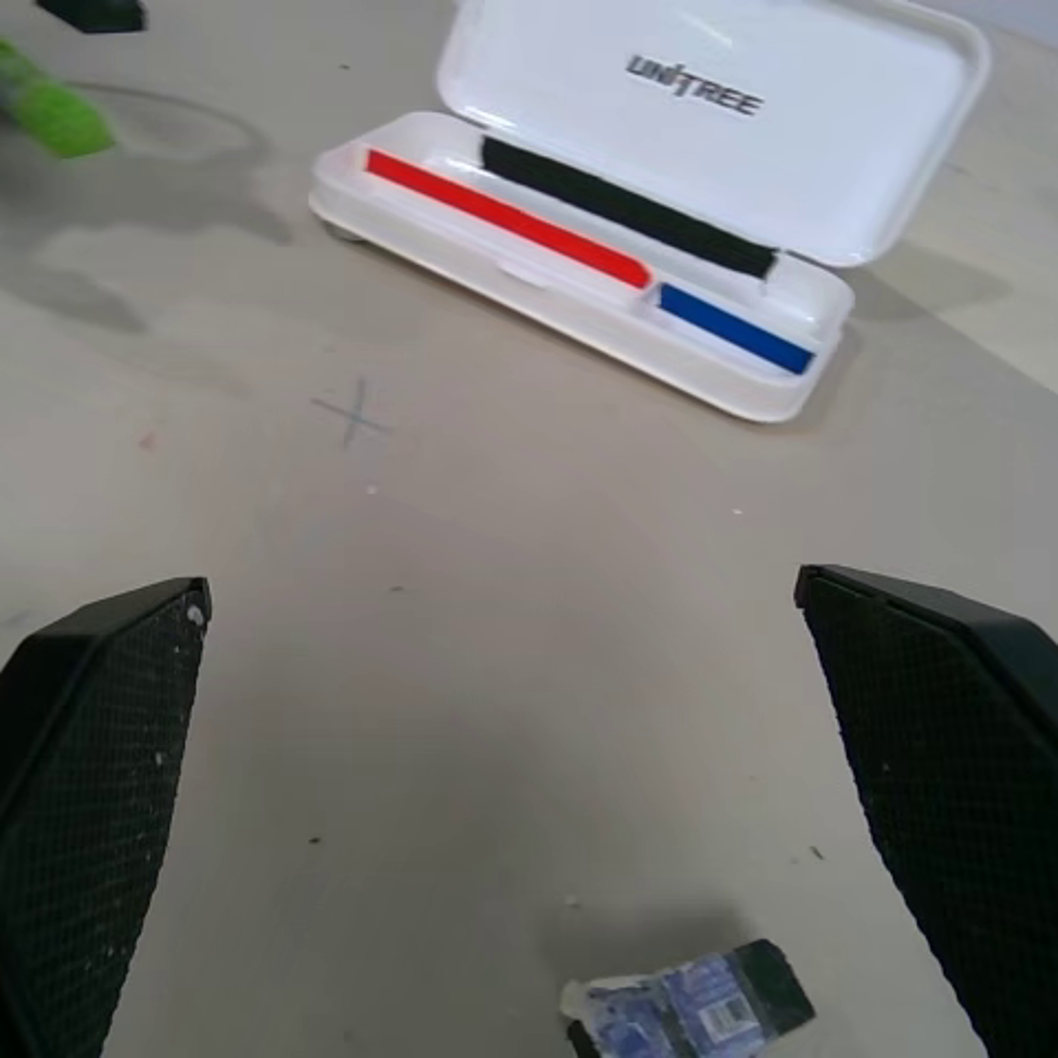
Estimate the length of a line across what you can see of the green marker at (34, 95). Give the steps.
Actual span ≈ 2.4 cm
Edge pixels: (14, 123), (50, 75)
Span in pixels = √((50 - 14)² + (123 - 75)²) = 60 px
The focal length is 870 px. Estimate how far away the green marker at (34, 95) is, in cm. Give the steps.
Distance = focal length × actual span / span in pixels = 870 × 2.4 / 60 = 34.8 cm
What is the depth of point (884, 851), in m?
0.083
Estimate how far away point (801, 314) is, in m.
0.330
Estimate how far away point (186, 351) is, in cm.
27.8
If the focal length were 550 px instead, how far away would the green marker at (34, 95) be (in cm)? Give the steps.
Distance = focal length × actual span / span in pixels = 550 × 2.4 / 60 = 22.0 cm
